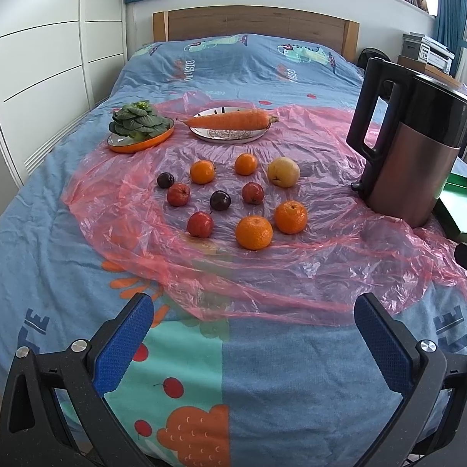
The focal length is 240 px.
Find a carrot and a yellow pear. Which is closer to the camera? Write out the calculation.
Carrot: pixel (254, 118), depth ≈ 48.9 cm
Yellow pear: pixel (284, 172), depth ≈ 36.2 cm
Depths: 36.2 < 48.9
Closer: yellow pear
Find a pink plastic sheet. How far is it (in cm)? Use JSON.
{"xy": [309, 276], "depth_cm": 26.0}
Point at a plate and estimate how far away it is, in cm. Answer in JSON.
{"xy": [209, 136], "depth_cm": 47.9}
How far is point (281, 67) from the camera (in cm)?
103.3
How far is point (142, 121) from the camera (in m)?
0.45
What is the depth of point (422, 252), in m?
0.27
